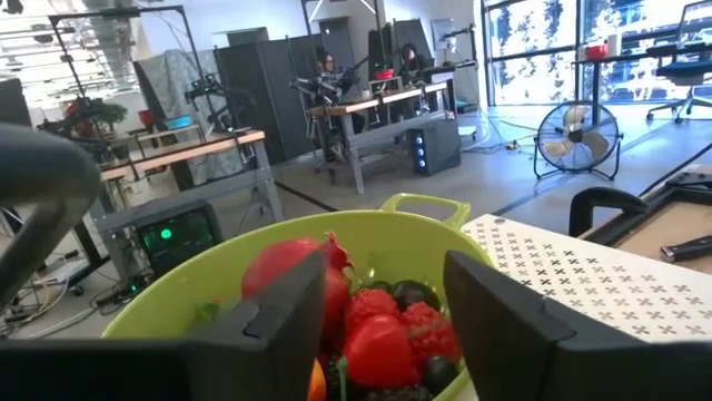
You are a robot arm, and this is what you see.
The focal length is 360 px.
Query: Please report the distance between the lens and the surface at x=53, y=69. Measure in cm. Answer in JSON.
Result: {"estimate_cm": 349}
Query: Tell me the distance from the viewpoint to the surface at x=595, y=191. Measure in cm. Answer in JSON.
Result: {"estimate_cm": 57}
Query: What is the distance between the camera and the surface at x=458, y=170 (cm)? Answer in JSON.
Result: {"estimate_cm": 387}
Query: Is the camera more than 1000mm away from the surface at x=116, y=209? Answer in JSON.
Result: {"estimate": true}
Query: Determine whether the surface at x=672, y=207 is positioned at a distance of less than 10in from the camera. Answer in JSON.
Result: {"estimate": false}
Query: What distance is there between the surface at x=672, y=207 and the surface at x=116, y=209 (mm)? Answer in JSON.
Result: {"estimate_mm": 3349}
